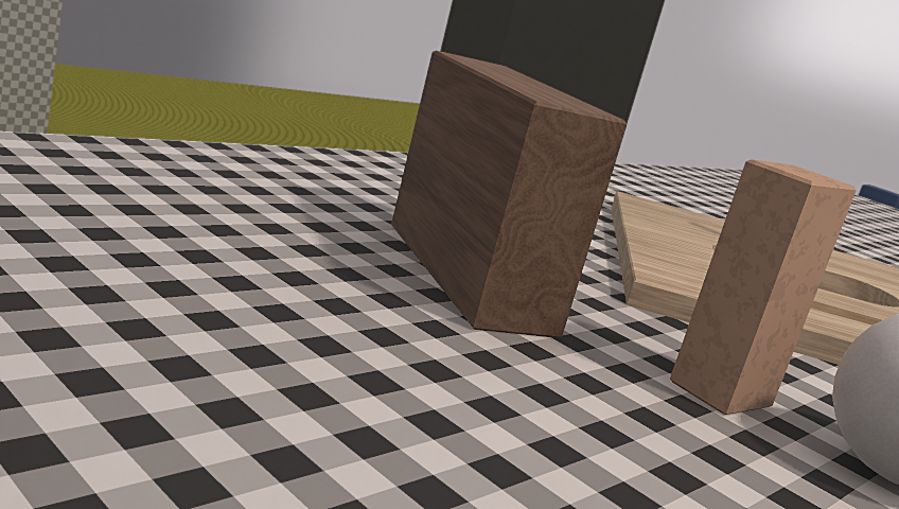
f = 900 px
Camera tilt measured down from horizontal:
16°
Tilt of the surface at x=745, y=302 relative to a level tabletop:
90°
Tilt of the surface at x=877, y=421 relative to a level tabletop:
77°
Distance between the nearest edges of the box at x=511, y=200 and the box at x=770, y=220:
0.029 m
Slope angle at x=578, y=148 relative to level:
90°
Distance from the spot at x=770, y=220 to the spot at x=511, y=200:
0.060 m
